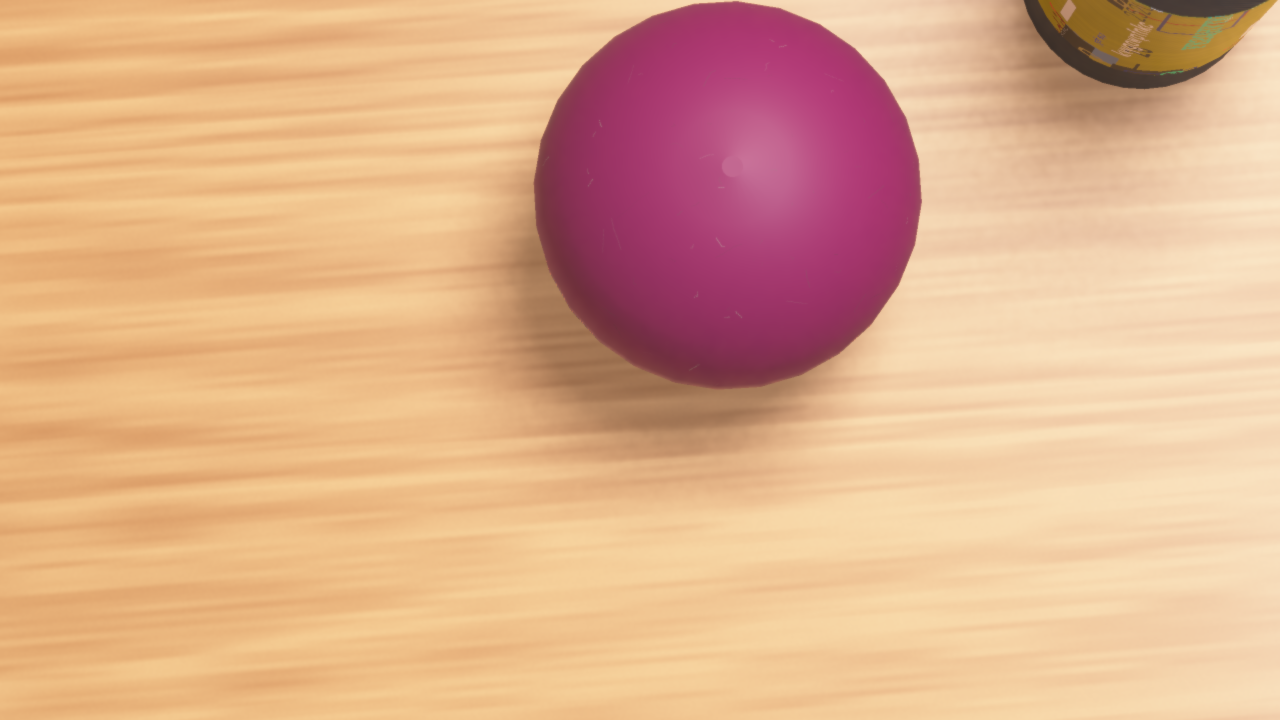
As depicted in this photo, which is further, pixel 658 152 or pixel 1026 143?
pixel 1026 143

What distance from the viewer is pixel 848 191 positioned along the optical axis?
569 millimetres

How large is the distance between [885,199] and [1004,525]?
0.259ft

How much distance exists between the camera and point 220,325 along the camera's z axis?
62.8 cm

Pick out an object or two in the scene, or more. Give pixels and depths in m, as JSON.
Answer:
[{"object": "ball", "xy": [727, 195], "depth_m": 0.563}]

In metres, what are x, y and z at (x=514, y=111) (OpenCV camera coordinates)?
(-0.023, -0.045, 0.631)

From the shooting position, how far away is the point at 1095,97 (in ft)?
2.072

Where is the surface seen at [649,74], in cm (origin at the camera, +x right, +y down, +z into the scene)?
(0.2, -4.7, 57.2)

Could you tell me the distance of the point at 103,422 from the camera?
62.6 cm

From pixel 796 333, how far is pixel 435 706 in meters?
0.102

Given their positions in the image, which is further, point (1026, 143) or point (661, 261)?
point (1026, 143)

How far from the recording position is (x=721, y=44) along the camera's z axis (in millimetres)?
573

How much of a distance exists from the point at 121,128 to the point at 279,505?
0.075m

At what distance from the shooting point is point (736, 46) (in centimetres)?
57.2

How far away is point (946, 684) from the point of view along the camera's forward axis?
0.622 meters

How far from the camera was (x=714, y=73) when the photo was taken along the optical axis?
568 mm

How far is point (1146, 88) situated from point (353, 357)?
0.152m
